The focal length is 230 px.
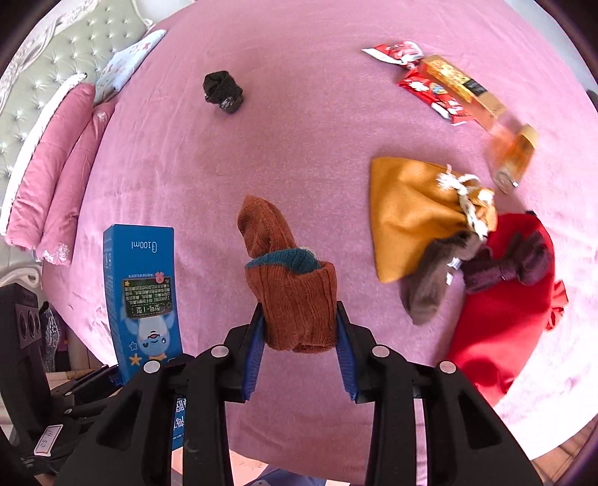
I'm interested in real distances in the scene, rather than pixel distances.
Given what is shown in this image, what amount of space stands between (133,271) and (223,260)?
16.3 centimetres

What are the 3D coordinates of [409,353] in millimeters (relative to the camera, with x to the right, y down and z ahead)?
(110, 100, 190)

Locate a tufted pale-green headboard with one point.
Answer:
[49, 67]

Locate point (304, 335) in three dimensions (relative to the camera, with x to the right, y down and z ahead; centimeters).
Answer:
(0.3, 4.1, 10.6)

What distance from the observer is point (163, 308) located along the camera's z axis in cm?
12.7

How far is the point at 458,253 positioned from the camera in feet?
0.510

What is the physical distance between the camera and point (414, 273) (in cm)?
19.9

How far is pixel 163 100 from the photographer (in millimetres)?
409

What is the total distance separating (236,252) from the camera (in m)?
0.268

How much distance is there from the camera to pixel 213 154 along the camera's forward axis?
308 mm

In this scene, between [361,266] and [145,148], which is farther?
[145,148]

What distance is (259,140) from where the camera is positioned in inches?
11.13

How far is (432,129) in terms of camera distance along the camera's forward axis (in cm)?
21.0

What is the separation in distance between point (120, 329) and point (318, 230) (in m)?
0.200

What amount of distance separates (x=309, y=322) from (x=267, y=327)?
2.1cm

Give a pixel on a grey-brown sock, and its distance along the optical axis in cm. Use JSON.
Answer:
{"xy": [434, 284], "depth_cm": 16.8}

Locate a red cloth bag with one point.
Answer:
[505, 307]

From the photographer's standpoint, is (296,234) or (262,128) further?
(262,128)

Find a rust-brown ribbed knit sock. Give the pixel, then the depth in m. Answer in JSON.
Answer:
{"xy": [292, 284], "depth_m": 0.111}

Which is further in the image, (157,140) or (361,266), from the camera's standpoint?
(157,140)

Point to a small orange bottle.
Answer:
[516,157]

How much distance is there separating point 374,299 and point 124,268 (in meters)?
0.207

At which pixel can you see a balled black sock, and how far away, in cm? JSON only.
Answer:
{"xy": [223, 92], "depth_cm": 27.4}
